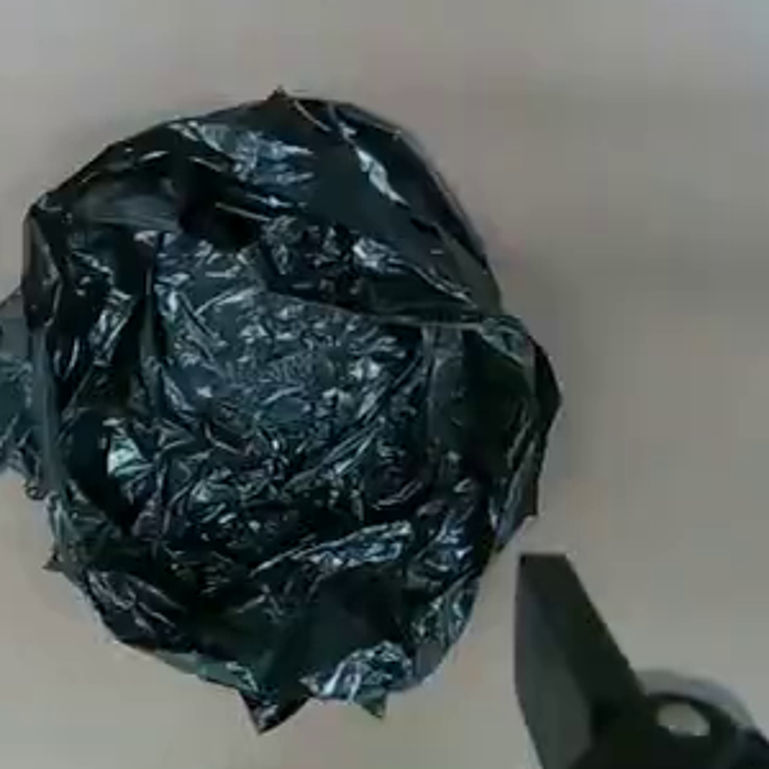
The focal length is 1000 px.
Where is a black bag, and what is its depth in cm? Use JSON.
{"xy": [270, 401], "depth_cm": 63.2}
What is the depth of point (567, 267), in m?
0.616
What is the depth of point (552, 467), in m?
0.650
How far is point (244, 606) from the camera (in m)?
0.628
